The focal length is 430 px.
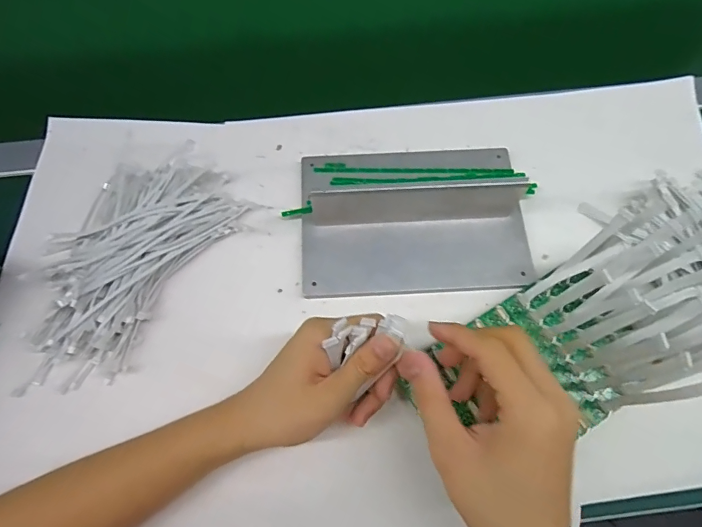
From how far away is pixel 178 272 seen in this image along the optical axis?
366 mm

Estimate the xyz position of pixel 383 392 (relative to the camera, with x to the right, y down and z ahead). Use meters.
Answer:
(0.022, 0.089, 0.296)

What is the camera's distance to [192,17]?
107.1cm

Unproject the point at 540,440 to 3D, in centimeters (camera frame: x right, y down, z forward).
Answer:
(9.8, 9.2, 22.1)

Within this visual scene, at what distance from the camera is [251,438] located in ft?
0.912

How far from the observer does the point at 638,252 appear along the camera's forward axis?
31.6 cm

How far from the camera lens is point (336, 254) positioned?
371 millimetres

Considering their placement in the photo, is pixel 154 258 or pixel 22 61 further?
pixel 22 61

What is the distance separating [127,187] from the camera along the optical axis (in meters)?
0.389

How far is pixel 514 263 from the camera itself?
1.224 ft

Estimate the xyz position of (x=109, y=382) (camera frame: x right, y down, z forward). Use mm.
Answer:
(-191, 94, 338)

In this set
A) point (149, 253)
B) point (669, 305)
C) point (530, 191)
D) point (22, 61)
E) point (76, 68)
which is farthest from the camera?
point (76, 68)

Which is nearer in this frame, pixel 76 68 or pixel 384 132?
pixel 384 132

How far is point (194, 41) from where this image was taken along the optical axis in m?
1.084

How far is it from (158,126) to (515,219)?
13.58 inches

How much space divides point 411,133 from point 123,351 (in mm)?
327

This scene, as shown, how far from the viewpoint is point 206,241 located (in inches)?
14.81

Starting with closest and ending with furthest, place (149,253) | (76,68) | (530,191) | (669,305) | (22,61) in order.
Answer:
1. (669,305)
2. (149,253)
3. (530,191)
4. (22,61)
5. (76,68)

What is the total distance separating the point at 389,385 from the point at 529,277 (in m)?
0.163

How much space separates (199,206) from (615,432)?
40.0 centimetres

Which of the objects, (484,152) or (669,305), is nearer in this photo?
(669,305)

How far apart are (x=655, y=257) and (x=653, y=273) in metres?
0.012

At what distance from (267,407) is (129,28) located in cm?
111.1
